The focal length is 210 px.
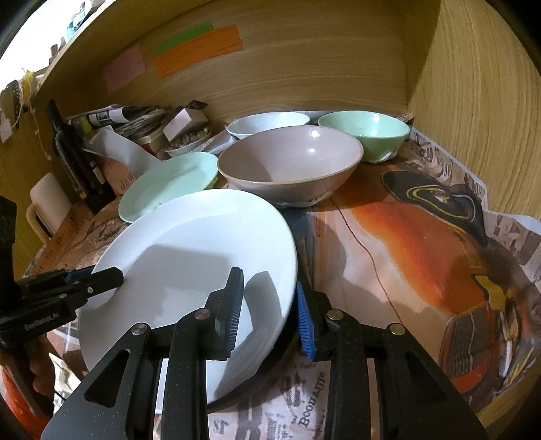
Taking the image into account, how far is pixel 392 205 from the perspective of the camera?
0.621ft

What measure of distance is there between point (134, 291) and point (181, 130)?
32.5cm

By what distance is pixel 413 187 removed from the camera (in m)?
0.208

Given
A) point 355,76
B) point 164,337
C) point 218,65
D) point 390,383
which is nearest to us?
point 390,383

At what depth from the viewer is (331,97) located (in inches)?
13.22

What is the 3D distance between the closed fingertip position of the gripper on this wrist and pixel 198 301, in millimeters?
55

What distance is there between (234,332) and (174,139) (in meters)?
0.407

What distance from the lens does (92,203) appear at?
0.331 m

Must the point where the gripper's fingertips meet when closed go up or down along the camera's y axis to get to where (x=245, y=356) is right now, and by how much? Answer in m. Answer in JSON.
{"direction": "down", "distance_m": 0.030}

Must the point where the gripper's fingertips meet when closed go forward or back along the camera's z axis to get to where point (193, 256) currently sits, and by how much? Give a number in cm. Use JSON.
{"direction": "forward", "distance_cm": 4.5}

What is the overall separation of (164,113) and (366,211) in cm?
42.5

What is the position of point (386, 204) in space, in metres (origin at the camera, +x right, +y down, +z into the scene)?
(0.131, -0.021, 0.194)

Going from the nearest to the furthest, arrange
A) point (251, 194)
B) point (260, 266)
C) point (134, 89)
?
point (260, 266) → point (251, 194) → point (134, 89)

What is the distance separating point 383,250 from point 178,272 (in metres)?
0.172

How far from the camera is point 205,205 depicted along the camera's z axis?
201mm

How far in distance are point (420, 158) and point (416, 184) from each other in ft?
0.288

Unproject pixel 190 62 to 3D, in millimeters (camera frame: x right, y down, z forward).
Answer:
(-154, -340, 321)

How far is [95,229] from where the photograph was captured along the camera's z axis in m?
0.283

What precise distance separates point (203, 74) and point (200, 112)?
88mm

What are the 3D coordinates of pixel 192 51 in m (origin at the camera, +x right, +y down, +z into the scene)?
(-0.145, -0.355, 0.304)

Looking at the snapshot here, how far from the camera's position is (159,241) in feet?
0.642

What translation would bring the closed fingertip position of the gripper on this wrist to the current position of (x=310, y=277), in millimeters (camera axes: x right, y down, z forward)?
(34, 3, 22)

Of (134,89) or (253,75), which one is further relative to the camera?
(134,89)

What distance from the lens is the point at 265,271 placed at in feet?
0.442

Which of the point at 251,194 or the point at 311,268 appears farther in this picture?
the point at 251,194

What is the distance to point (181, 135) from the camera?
376mm
